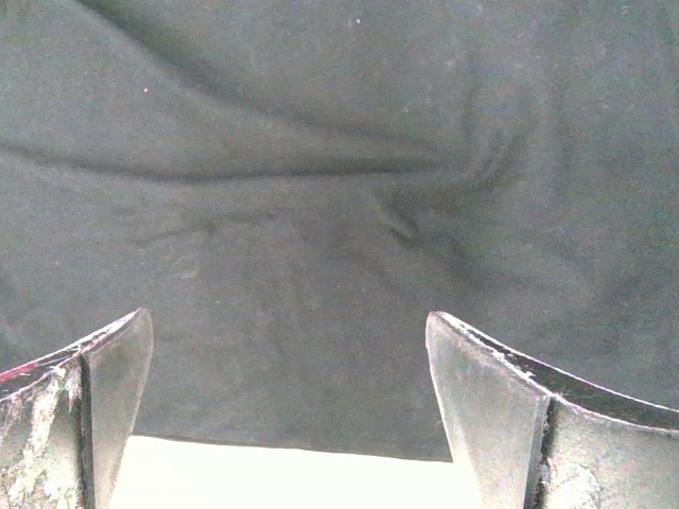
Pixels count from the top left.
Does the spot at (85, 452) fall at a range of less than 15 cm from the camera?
Yep
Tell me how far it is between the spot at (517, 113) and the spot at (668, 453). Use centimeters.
17.8
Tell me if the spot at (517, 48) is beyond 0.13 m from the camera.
Yep
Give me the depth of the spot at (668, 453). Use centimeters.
5.6
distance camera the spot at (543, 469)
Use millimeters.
81
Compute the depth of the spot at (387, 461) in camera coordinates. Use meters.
0.242
